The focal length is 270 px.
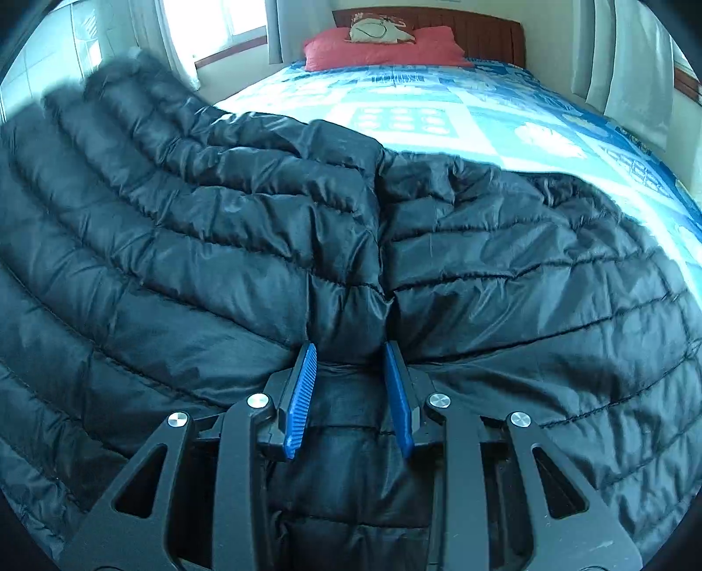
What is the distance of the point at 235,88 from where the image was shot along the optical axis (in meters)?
1.430

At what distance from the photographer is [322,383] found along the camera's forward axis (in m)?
0.116

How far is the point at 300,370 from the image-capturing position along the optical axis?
9.7cm

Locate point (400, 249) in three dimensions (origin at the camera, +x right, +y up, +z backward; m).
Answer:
(0.025, 0.018, -0.138)

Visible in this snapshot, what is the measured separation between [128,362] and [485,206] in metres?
0.231

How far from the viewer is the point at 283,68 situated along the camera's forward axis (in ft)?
4.058

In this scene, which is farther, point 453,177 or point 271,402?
point 453,177

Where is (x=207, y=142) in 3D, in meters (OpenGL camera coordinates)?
(-0.108, 0.106, -0.162)

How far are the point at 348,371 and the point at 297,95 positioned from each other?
28.28 inches

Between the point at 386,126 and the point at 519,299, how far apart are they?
12.98 inches

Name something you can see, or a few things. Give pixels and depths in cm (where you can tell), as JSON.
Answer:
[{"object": "black quilted puffer jacket", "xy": [482, 272], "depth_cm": 12.1}, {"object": "red pillow", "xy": [386, 48]}, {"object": "wooden headboard", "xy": [474, 34]}, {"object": "window", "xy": [228, 22]}]

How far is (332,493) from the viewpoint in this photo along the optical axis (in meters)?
0.083

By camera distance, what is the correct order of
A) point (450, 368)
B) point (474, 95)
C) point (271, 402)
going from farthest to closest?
1. point (474, 95)
2. point (450, 368)
3. point (271, 402)

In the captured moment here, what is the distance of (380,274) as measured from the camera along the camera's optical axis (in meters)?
0.131

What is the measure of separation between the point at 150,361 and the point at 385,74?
0.939 m

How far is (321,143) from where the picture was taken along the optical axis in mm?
162

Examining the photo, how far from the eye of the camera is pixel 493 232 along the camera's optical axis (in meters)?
0.136

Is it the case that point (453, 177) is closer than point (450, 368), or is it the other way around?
point (450, 368)
